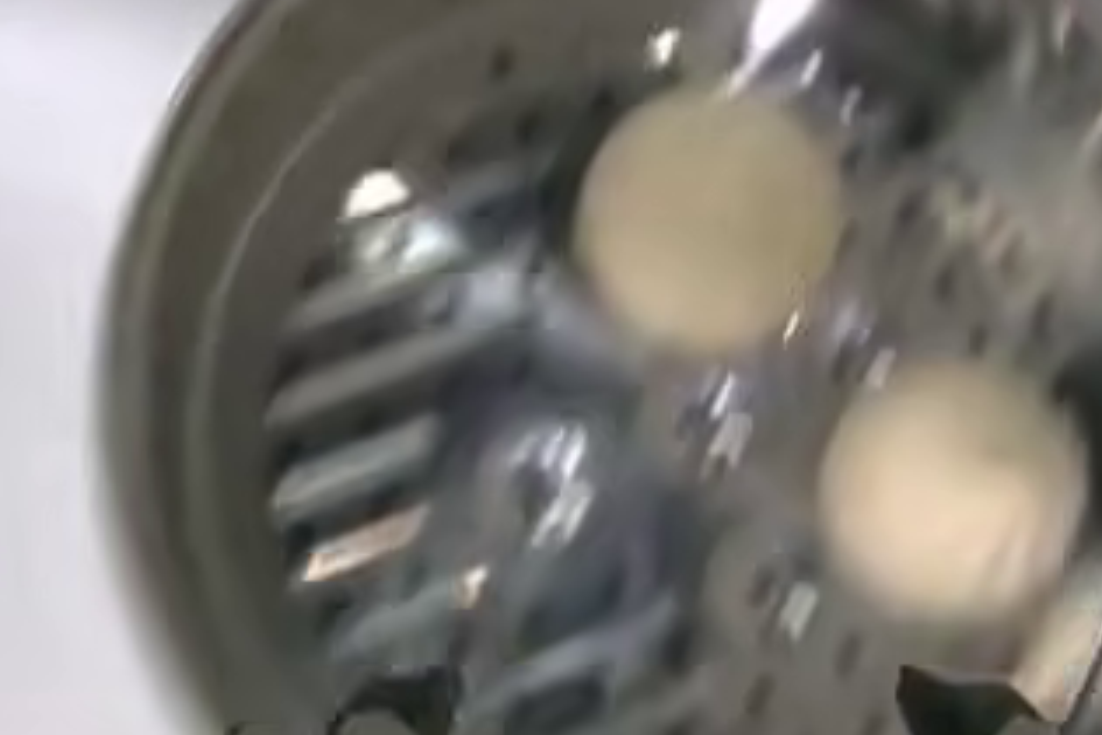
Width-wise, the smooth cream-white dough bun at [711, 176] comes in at 7.4 cm.
